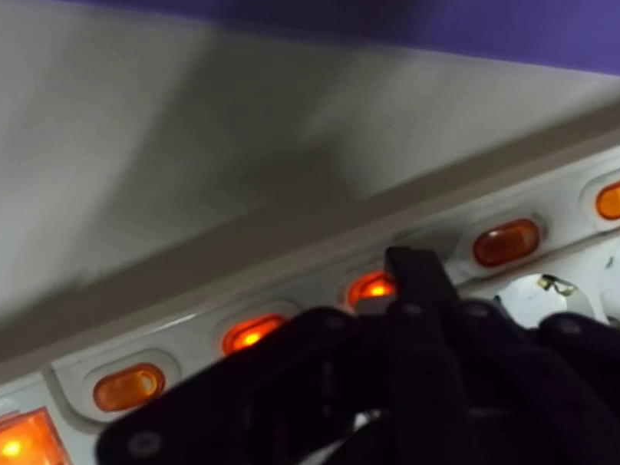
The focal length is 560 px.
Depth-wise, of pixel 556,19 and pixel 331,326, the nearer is pixel 331,326.
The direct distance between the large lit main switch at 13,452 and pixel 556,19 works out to 234mm.
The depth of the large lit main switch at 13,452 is 171mm.
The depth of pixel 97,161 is 199mm.
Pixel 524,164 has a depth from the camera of 193mm.
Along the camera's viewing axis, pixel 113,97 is 197mm out.
